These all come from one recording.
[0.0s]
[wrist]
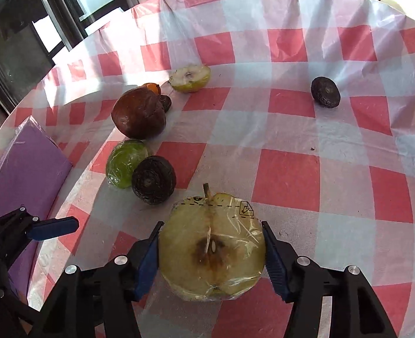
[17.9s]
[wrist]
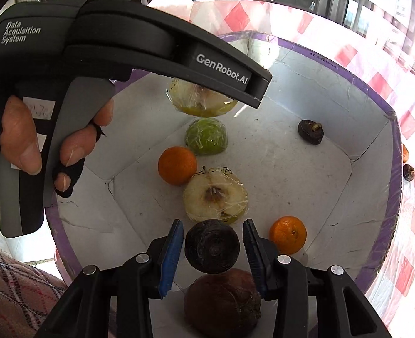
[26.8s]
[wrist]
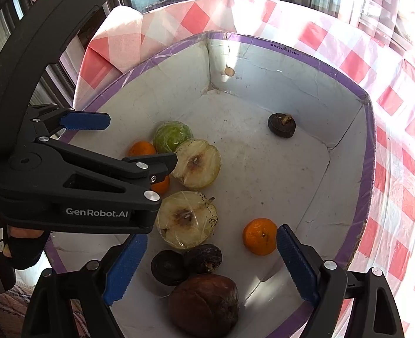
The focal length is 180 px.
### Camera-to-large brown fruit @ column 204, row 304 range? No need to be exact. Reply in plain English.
Depth: 113 mm.

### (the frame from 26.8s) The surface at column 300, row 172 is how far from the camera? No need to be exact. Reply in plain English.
220 mm.

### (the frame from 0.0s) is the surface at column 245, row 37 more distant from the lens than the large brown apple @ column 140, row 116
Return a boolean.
True

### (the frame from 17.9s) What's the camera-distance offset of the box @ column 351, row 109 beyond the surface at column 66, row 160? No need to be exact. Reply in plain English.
The box @ column 351, row 109 is farther by 107 mm.

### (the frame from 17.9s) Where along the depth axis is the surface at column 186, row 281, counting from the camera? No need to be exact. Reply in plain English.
160 mm, roughly.

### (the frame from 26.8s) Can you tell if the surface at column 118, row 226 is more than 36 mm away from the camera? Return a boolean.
True

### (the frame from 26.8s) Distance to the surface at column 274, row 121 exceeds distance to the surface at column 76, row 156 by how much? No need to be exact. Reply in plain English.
That's about 170 mm.

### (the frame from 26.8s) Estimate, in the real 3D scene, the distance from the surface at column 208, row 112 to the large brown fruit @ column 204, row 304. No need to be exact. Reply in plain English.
It's about 264 mm.

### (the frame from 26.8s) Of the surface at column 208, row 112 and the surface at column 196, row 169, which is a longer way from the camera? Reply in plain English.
The farther one is the surface at column 208, row 112.

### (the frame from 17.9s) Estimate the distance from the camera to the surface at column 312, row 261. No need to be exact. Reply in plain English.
Approximately 139 mm.

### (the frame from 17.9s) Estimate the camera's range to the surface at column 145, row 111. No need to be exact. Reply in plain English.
212 mm, roughly.

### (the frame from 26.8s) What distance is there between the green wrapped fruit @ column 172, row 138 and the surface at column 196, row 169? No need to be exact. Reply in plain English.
I get 57 mm.

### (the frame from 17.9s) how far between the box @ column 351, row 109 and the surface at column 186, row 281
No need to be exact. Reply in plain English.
298 mm or so.

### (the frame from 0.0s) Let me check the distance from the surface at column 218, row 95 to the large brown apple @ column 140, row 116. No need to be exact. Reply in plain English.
About 116 mm.

